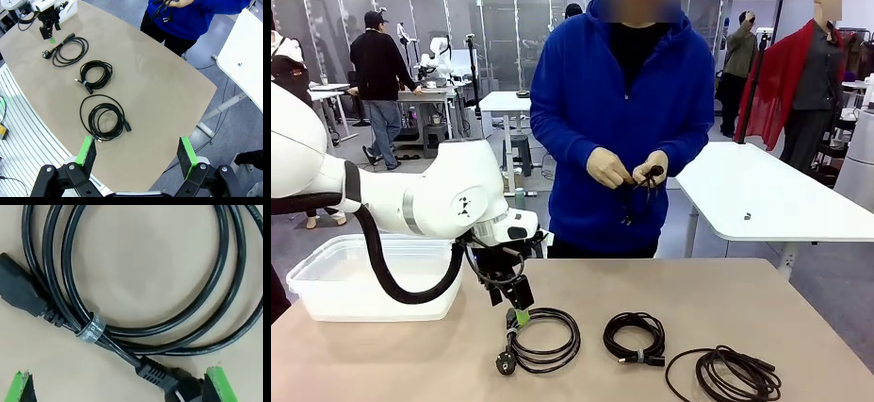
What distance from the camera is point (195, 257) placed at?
0.691ft

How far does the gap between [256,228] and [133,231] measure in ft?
0.313

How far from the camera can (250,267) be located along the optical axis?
0.723ft

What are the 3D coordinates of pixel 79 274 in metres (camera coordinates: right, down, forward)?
(-0.035, -0.020, 0.201)

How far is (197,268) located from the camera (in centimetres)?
21.4

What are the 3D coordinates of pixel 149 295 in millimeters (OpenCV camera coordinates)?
(12, -6, 214)

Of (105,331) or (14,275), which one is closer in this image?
(14,275)

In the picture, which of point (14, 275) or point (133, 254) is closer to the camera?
point (14, 275)

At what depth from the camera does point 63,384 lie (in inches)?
8.85

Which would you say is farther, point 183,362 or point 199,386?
point 183,362

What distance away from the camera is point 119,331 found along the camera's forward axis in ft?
0.699

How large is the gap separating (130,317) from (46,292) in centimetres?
6.2

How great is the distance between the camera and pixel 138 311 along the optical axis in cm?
21.6

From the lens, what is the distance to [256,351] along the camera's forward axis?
0.805 ft

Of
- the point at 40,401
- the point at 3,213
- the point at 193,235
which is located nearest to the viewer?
the point at 3,213

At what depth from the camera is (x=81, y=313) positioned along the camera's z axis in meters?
0.197

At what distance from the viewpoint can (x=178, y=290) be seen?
0.216 metres

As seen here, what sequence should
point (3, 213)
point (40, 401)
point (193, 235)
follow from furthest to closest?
1. point (40, 401)
2. point (193, 235)
3. point (3, 213)

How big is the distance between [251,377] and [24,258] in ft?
0.699

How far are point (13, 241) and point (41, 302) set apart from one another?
0.147 feet

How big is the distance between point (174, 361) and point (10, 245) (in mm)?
149

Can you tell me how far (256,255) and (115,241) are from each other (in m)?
0.108

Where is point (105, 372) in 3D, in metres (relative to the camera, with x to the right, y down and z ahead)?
(-0.020, 0.053, 0.227)
